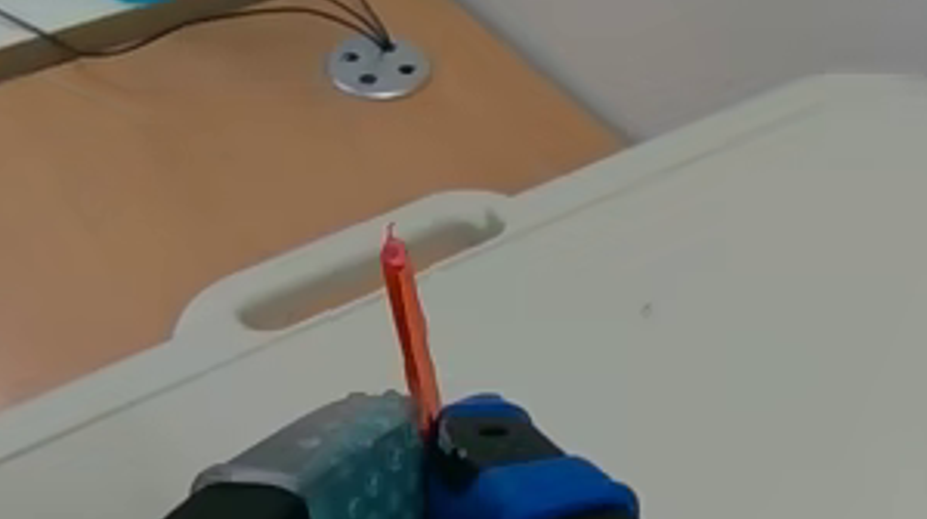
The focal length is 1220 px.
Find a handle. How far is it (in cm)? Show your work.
Position in the image: (313, 282)
Endpoints: (178, 337), (505, 198)
Size in the image = sqrt((505 - 178)^2 + (337 - 198)^2) = 355 px
True size: about 13.2 cm
Distance from the camera = focal length * true size / size in the image = 1220 * 13.2 / 355 = 45.4 cm
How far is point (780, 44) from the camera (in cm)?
68.6
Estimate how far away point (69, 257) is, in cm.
72.2
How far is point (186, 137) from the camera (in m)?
0.803
